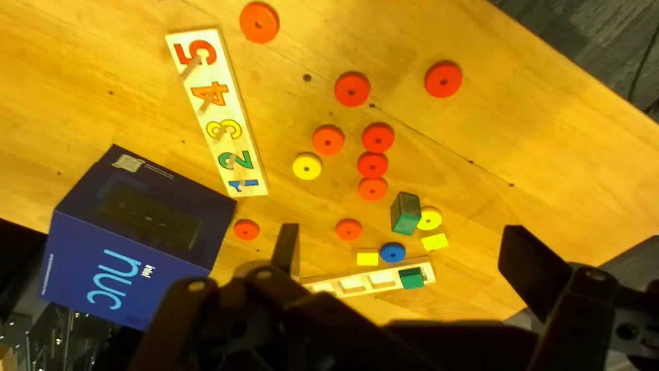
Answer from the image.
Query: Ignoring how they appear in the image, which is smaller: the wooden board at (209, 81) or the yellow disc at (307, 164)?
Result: the yellow disc
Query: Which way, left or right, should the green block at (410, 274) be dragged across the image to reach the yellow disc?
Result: left
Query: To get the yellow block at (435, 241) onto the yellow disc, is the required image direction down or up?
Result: up
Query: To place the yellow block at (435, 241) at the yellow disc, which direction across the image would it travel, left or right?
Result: left
